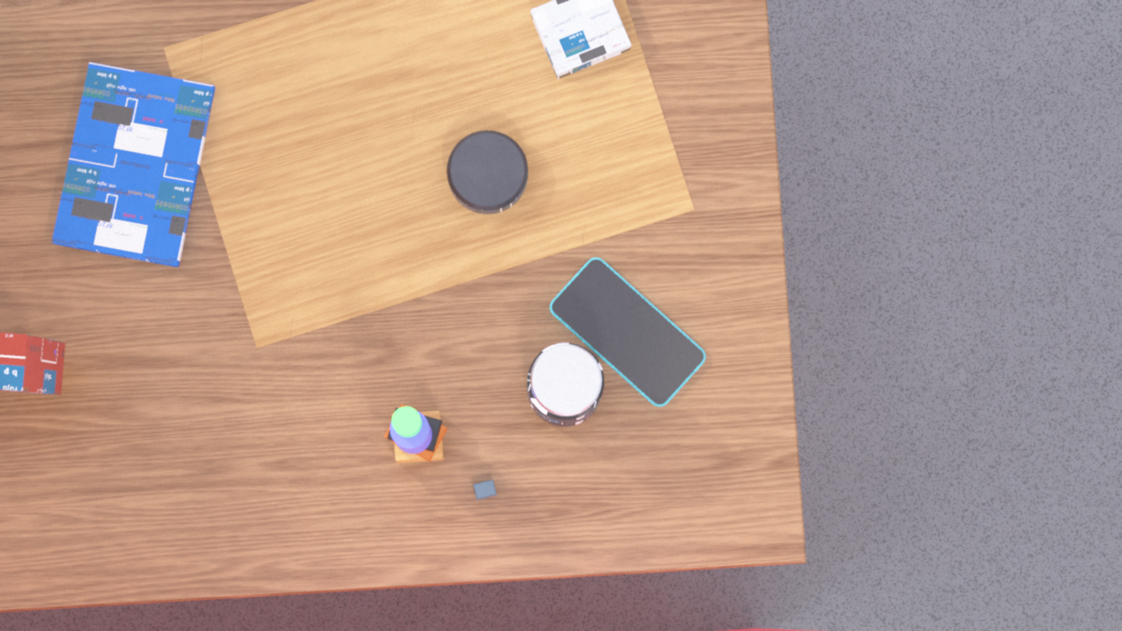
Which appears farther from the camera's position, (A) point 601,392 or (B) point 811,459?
(B) point 811,459

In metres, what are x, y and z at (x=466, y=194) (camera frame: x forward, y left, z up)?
(2.867, 0.098, 0.126)

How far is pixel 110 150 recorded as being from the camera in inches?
113.77

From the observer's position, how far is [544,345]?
2.887 meters

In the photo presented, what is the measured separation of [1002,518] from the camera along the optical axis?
12.084 ft

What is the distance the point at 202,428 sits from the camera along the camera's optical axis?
113.13 inches

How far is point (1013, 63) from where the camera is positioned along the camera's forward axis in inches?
147.69

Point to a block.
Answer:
[485,489]

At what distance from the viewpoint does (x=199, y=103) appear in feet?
9.502

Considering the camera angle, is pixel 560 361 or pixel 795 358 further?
pixel 795 358

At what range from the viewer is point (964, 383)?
3.702 m

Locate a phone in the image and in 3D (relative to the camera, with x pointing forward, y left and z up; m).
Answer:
[627,331], at (2.882, -0.070, -0.017)

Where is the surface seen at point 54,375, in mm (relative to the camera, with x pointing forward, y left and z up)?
(2770, 509, -61)

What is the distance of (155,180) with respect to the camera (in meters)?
2.887

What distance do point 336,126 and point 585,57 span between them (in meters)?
0.273

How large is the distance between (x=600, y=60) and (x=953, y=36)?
0.984 m

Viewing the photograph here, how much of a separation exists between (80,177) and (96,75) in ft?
0.359

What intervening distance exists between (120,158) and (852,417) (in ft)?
3.976
